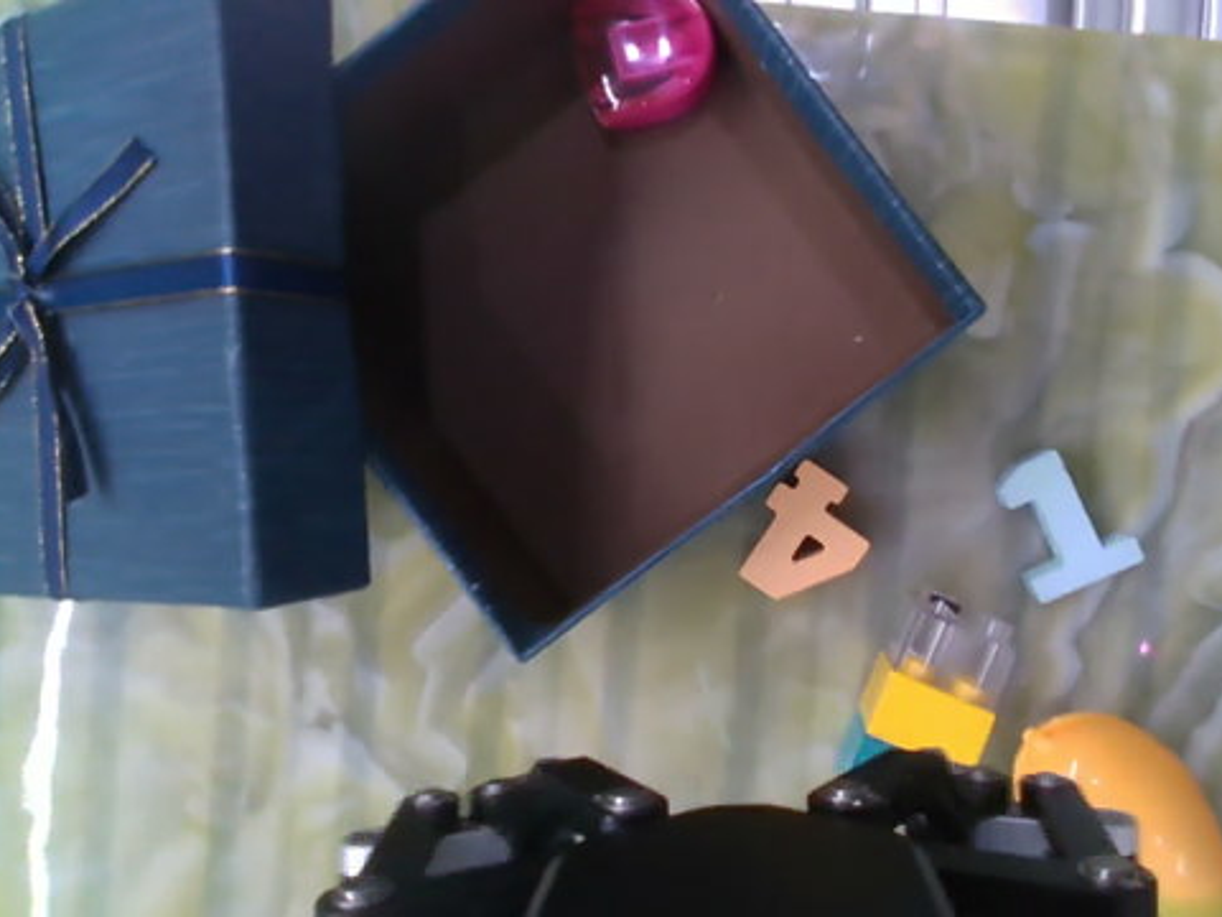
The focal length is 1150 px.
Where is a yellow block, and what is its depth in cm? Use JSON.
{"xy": [917, 717], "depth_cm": 32.1}
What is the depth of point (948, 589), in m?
0.350
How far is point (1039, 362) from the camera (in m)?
0.348
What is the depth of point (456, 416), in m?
0.352
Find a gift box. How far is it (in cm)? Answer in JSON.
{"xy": [148, 424], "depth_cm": 27.4}
